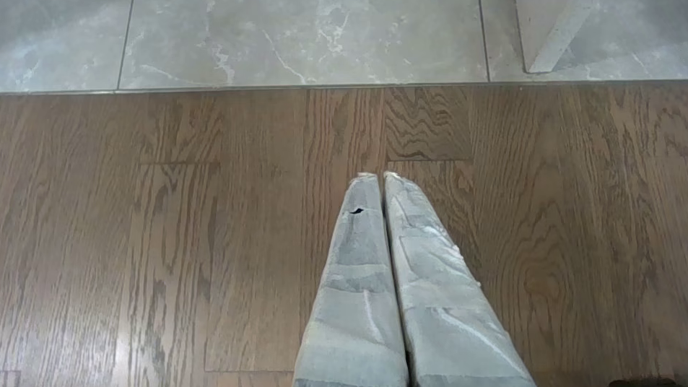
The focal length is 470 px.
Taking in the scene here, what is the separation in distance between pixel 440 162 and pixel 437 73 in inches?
6.22

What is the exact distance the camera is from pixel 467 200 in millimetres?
708

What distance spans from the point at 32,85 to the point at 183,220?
1.206 feet

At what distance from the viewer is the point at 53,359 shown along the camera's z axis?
2.095 feet

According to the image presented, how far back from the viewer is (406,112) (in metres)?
0.759

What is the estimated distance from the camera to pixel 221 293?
26.14 inches

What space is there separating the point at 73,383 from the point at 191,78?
0.493m

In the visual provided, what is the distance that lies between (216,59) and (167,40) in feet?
0.321

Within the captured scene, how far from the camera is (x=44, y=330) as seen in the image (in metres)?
0.652

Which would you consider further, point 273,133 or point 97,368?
point 273,133

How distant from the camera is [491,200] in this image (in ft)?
2.321

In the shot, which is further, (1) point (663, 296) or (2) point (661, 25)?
(2) point (661, 25)

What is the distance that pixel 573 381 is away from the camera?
2.038 ft

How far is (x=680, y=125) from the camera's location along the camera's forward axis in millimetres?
744

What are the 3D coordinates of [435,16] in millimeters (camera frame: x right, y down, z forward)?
(157, -303, 822)

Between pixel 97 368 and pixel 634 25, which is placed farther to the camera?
pixel 634 25

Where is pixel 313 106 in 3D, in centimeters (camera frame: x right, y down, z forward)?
(-5.0, -13.9, 76.6)

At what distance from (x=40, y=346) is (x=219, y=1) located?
62.4 cm

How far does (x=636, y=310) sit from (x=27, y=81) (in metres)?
1.013

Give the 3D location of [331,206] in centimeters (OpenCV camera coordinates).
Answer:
(-2.0, 2.0, 70.5)

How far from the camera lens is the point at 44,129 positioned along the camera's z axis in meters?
0.759
